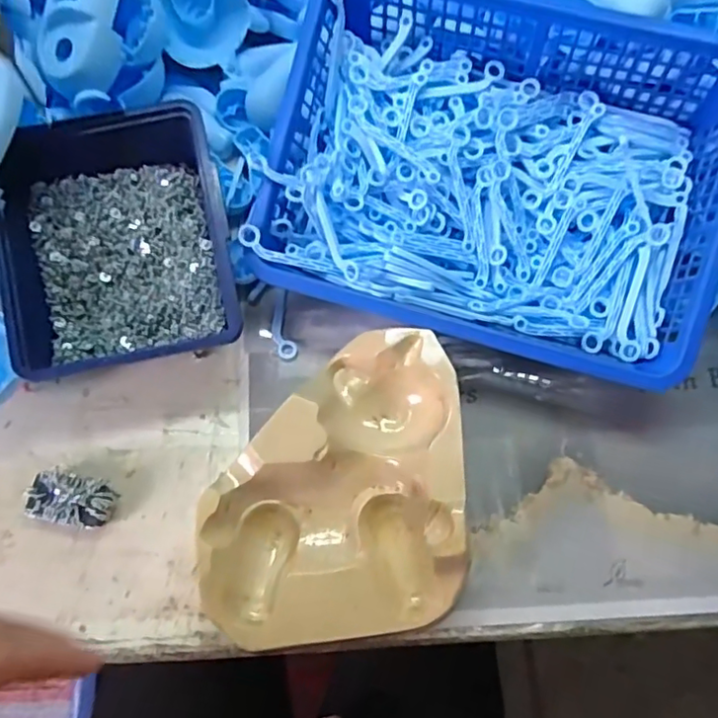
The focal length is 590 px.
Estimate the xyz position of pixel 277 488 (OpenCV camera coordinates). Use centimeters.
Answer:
(-5.1, 8.2, 36.2)

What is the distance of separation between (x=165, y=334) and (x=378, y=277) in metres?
0.150

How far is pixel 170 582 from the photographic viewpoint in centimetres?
37.1

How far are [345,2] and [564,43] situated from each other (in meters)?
0.146

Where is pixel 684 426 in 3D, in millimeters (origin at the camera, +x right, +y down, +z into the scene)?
(228, 49, 407)

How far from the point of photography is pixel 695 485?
389 millimetres

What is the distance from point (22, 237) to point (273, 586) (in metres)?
0.283

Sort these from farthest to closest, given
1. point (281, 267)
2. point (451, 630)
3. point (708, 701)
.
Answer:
point (708, 701) → point (281, 267) → point (451, 630)

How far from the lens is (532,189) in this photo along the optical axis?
42.0 centimetres

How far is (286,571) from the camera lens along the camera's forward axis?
1.147 ft

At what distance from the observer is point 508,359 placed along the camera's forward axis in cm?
42.2

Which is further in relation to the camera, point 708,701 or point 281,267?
point 708,701

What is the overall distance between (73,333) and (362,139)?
9.16 inches

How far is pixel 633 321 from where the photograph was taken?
39.2 cm

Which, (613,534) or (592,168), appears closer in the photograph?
(613,534)

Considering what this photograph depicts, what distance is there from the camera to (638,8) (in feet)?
1.304

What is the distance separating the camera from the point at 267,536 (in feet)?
1.202

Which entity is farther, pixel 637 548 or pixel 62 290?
pixel 62 290

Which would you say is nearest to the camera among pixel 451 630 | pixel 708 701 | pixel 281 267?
pixel 451 630

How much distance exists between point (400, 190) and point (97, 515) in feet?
0.963

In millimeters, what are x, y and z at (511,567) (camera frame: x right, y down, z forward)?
(99, 137, 370)

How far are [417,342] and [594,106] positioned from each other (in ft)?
0.665

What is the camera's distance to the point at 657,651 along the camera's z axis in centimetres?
94.9
